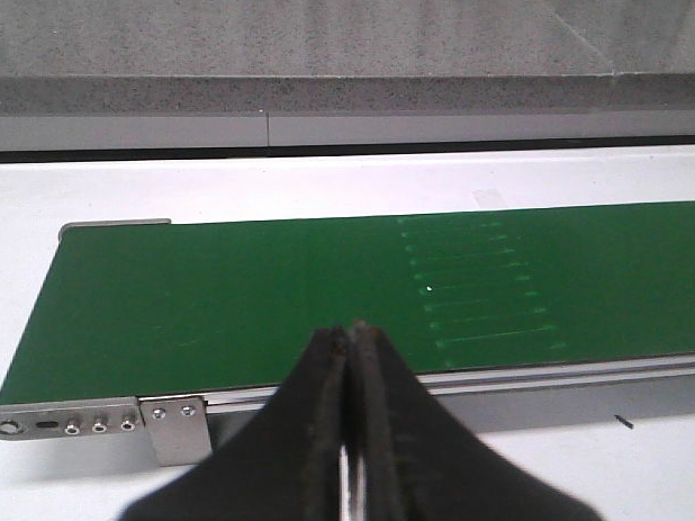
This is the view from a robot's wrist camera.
Q: How far away from the viewer does point (337, 162) sit?
A: 60.9 cm
Q: How far into the scene is point (56, 172), counting from the camera?
A: 56.5 cm
Q: What's the length of the vector from point (138, 172) to point (337, 162)?
A: 21.0 cm
Q: Does the camera see point (666, 204) at a greater distance than point (138, 172)?
A: no
Q: Say how far point (21, 427) is from point (626, 123).
A: 65.7 cm
Q: Point (21, 427) further away than point (626, 123)?
A: no
